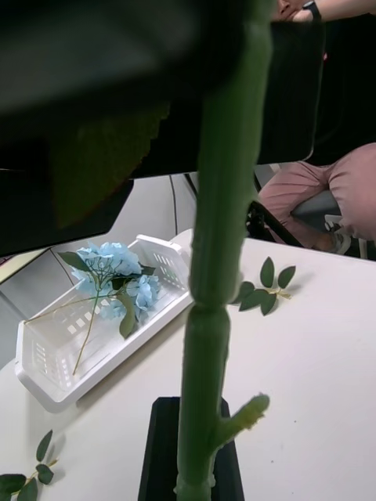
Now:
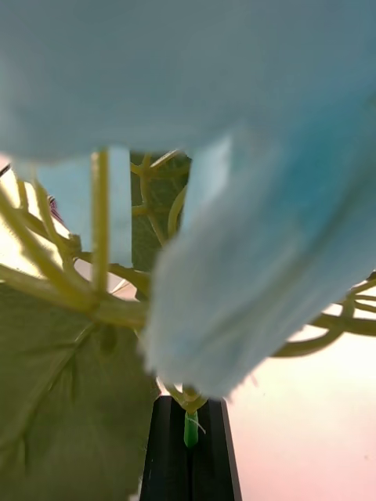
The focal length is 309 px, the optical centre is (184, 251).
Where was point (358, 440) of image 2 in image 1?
[266, 445]
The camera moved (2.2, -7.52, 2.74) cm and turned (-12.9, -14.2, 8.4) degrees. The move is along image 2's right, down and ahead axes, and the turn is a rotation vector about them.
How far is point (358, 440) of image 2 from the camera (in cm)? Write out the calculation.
Same point in image 1: (266, 445)
Lens distortion: small
With the camera's turn undone = (266, 445) rotated by (12.9, 14.2, -8.4) degrees = (365, 355)
Shift in y = 355 − 440 = -85 px
Pixels from centre = 355 − 251 = 104 px
Depth = (focal length × move down − pixels from centre × move ahead) / shift = (309 × (-7.52) − 104 × 2.74) / (-85) = (-2323.68 − 284.96) / (-85) = -2608.64 / (-85) = 30.7 cm
